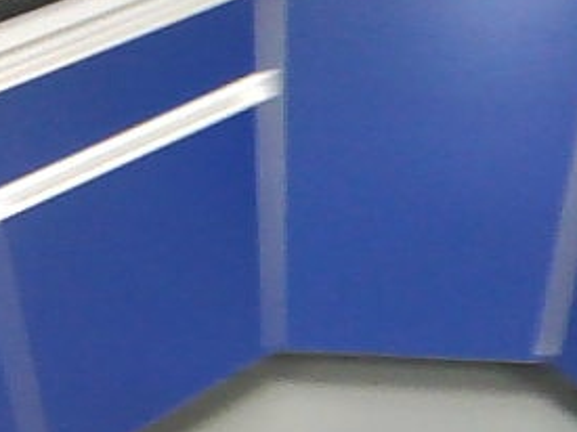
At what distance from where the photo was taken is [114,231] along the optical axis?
123.0 cm

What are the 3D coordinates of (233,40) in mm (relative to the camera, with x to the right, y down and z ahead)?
(-64, -205, 1223)

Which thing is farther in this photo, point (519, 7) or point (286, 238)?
point (286, 238)

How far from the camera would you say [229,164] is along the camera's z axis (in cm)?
131.1

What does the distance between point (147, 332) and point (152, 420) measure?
0.158 meters

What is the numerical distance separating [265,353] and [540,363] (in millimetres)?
430

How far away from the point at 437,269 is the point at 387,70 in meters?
0.320

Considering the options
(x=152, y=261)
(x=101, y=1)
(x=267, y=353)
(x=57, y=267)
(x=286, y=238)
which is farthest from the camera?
(x=267, y=353)

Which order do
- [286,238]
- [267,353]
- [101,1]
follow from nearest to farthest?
[101,1] → [286,238] → [267,353]

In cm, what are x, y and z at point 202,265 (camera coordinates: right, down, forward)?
(-11.3, 6.5, 136.1)

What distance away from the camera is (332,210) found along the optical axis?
4.606 feet

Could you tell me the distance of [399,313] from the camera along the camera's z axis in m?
1.512

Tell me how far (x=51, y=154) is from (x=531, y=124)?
0.583 m

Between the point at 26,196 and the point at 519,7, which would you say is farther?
the point at 519,7

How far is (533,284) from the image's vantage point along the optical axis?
1464 millimetres

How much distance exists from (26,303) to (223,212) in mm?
294

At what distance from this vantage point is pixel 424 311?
1.506 metres

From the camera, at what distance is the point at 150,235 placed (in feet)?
4.171

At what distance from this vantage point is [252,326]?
1.498 metres

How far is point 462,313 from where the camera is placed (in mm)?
1505

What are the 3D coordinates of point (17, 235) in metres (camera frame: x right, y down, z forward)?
(-0.300, 0.021, 1.129)

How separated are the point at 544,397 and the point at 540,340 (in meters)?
0.113

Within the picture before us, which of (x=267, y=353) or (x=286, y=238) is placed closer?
(x=286, y=238)
